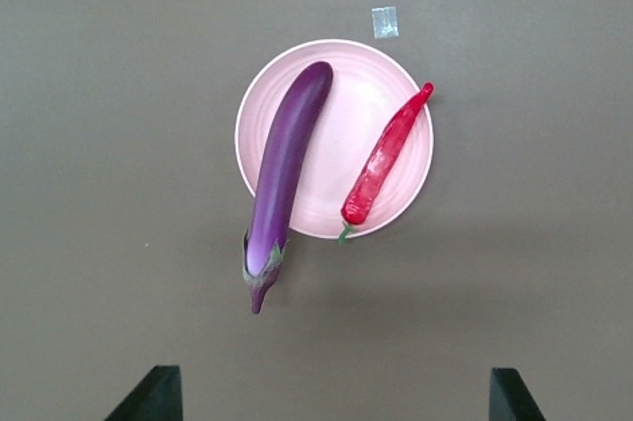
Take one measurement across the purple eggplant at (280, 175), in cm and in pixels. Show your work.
Real span ~ 22.0 cm
Opposite edges: (250, 288), (312, 63)
Span in pixels = sqrt((312 - 250)**2 + (288 - 63)**2) = 233 px
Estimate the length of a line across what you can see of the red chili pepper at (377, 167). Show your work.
Real span ~ 16.0 cm
Opposite edges: (339, 239), (416, 94)
Span in pixels = sqrt((416 - 339)**2 + (239 - 94)**2) = 164 px
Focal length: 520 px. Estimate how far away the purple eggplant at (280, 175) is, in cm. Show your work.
Distance = focal length * real span / span in pixels = 520 * 22.0 / 233 = 49.1 cm
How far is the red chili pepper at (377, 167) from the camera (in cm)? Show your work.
Distance = focal length * real span / span in pixels = 520 * 16.0 / 164 = 50.7 cm
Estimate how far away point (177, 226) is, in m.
0.558
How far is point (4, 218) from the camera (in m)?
0.570
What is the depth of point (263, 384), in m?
0.576
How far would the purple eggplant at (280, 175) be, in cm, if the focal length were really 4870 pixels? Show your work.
Distance = focal length * real span / span in pixels = 4870 * 22.0 / 233 = 459.8 cm
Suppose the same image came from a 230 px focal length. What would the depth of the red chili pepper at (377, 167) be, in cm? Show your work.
Distance = focal length * real span / span in pixels = 230 * 16.0 / 164 = 22.4 cm
